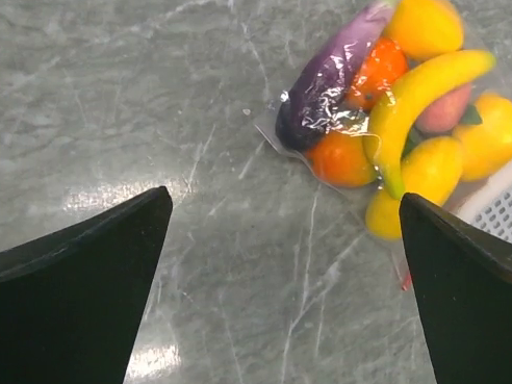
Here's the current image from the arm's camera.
L/R of the orange fruit at (385, 65) w.r.t. gripper: right
the orange fruit at (385, 65) approach depth from fingertips (centimeters): 21.2
